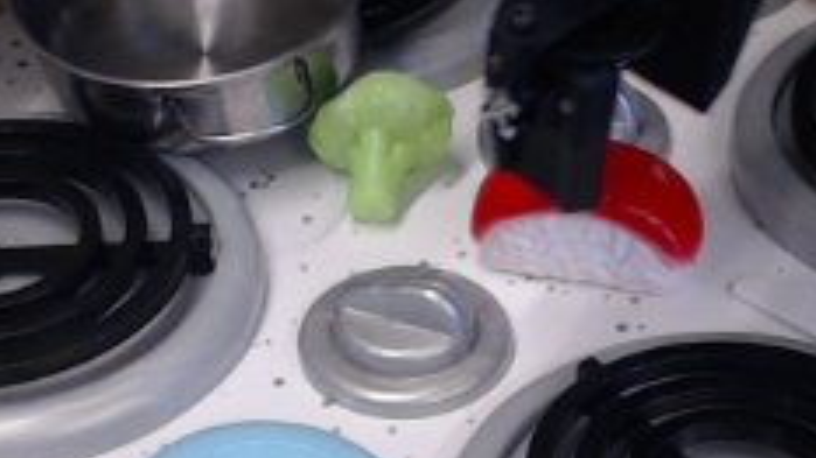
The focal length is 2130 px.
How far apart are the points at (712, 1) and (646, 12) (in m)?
0.03
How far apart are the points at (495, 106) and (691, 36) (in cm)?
8.0
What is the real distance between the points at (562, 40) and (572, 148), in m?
0.03
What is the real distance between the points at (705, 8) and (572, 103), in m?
0.07
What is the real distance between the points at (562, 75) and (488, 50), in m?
0.02
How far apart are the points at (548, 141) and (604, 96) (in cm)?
2.8
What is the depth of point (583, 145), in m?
0.48
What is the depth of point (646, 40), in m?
0.54
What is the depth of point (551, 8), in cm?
45.5
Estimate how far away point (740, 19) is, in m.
0.52
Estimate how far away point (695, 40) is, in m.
0.53
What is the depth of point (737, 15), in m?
0.51
